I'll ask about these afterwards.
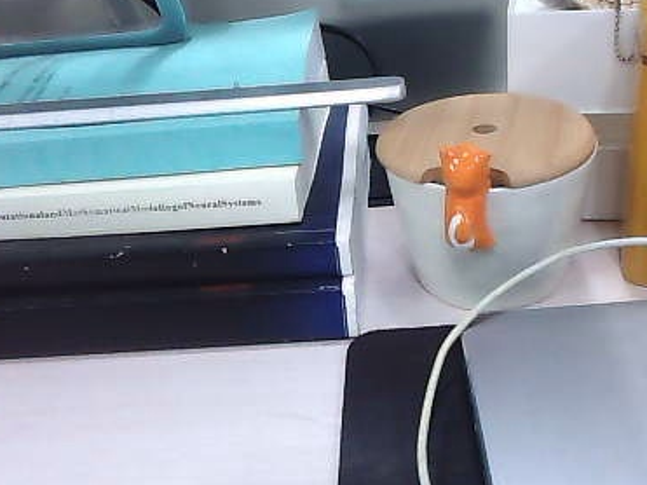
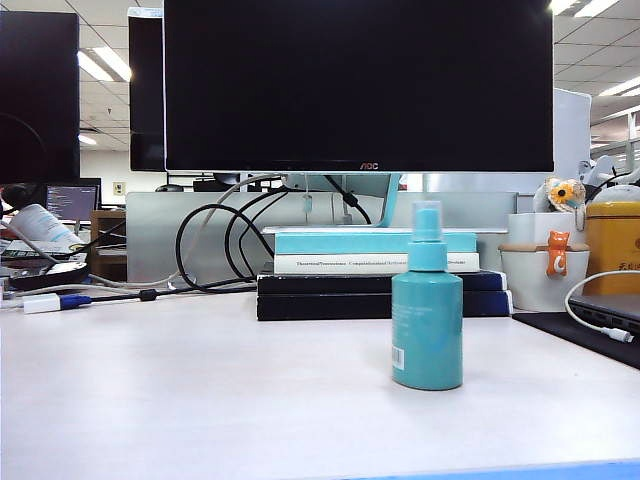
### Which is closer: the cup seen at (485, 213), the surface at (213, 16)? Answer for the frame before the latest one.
The cup seen at (485, 213)

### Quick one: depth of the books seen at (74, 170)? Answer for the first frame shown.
39.7 centimetres

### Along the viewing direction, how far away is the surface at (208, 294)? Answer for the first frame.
38.2 centimetres

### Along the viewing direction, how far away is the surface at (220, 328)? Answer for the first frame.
38.7 centimetres

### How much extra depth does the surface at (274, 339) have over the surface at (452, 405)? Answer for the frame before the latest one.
6.4 centimetres

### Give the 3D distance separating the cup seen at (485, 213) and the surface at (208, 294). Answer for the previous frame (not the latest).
13.7 centimetres

